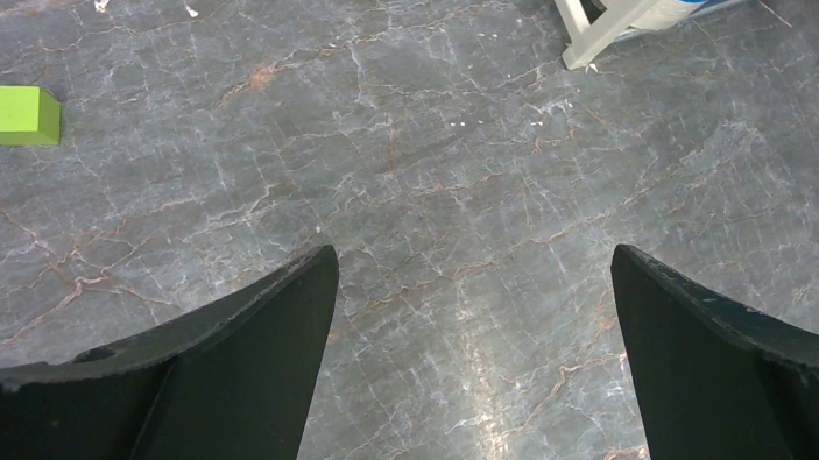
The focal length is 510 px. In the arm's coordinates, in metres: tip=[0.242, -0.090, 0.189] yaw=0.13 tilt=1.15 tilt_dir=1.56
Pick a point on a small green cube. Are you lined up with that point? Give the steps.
Small green cube: at (18, 107)
Where the gripper would land if lowered straight down: (391, 295)
Error right in the picture ~ -0.195 m
Error up in the picture ~ 0.087 m
Picture right, in the arm's axes = (cos(yaw), sin(yaw)) = (cos(0.13), sin(0.13)) = (0.992, 0.130)
Picture up, in the arm's axes = (-sin(yaw), cos(yaw)) = (-0.130, 0.992)
Move = error right * picture right + error up * picture up = -0.195 * (0.992, 0.130) + 0.087 * (-0.130, 0.992) = (-0.205, 0.061) m
Target = tip + move = (0.242, -0.090) + (-0.205, 0.061) = (0.037, -0.029) m
Distance to move = sqrt((-0.205)**2 + 0.061**2) = 0.214 m
Lined up (within 0.02 m)? 0.214 >= 0.02, so no
